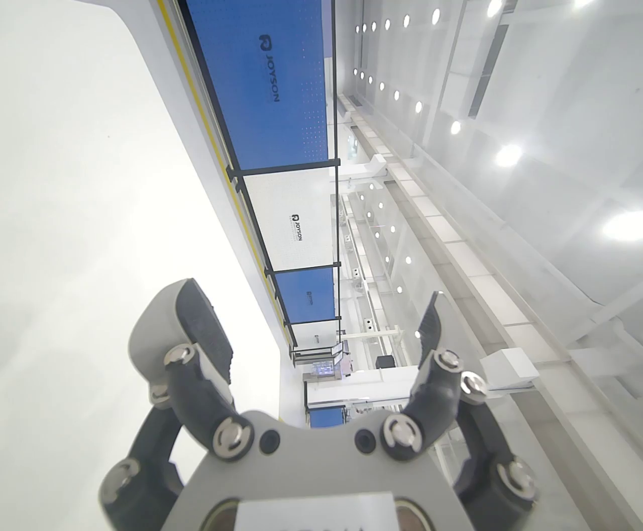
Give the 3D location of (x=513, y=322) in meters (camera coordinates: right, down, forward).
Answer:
(2.482, 0.533, 2.780)

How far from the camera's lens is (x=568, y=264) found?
91.38 inches

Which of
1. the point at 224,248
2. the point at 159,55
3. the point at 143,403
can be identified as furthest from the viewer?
the point at 159,55

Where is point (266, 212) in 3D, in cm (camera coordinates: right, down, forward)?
(-47.8, -69.6, 244.2)

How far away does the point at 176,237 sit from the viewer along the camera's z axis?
0.355 metres

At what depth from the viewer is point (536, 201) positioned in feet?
8.392

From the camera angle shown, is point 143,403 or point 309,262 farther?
point 309,262

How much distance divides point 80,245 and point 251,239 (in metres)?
2.520

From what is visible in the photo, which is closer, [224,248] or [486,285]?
[224,248]

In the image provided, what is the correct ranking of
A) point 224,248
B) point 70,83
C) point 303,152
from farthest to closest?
point 303,152
point 224,248
point 70,83

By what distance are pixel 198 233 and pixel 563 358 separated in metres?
3.759

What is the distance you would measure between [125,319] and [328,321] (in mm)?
3539

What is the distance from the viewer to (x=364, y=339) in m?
5.003

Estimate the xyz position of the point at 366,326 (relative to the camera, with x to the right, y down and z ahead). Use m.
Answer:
(1.222, 1.053, 5.110)

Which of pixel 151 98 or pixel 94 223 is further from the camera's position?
pixel 151 98

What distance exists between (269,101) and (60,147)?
2.140 metres

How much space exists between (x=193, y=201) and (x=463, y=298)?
4.074m

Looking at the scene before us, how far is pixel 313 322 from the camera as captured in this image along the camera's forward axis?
3.719m

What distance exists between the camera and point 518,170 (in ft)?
8.863

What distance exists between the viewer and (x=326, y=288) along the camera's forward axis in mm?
3198

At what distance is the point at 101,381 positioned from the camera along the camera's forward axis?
0.694 ft

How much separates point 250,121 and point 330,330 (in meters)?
3.045

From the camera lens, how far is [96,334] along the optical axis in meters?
0.212
